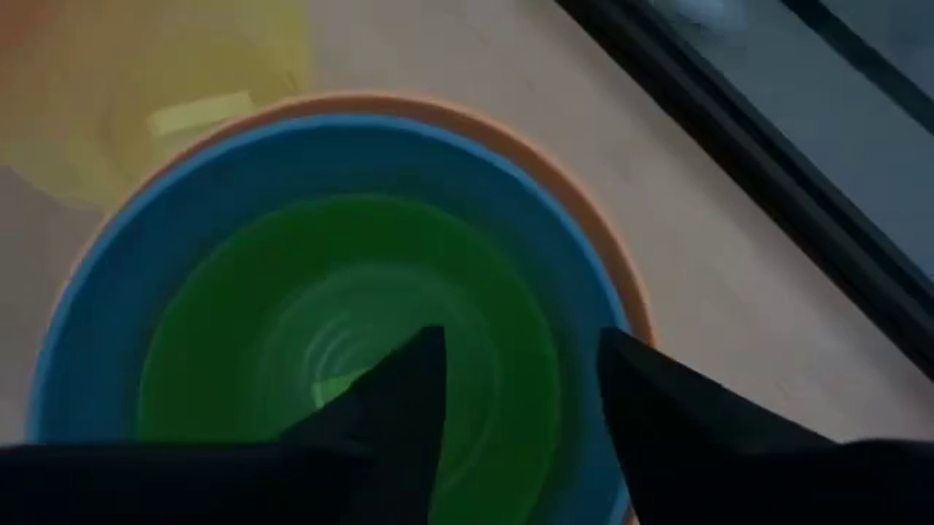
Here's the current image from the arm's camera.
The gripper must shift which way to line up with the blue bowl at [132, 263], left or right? Left.
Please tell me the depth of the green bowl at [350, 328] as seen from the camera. About 7.1 inches.
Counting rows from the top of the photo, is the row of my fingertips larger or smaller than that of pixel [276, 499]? Smaller.
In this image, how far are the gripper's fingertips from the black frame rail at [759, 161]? About 6.8 inches.
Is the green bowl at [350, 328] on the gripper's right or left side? Left.
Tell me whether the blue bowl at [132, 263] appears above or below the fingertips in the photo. Above.
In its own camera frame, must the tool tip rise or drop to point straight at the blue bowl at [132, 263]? Up.
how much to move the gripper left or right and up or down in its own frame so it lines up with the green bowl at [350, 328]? 2.2 inches to the left / 1.2 inches down.
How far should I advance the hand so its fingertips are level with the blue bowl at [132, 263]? About 0.8 inches.
